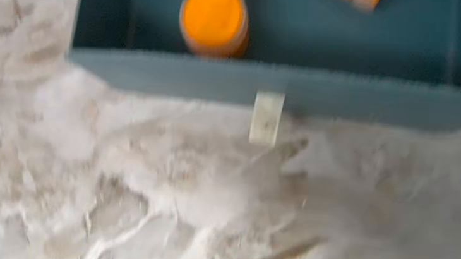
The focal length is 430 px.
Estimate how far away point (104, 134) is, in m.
0.250
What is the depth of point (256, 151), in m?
0.235
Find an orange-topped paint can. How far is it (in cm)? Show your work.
Location: (213, 18)
Endpoints: (179, 19), (247, 17)
Apparent size = √((247 − 179)² + (19 − 17)²) = 68 px
Physical size ≈ 3.3 cm
Depth = focal length × physical size / apparent size = 430 × 3.3 / 68 = 20.9 cm
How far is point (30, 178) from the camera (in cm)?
25.4
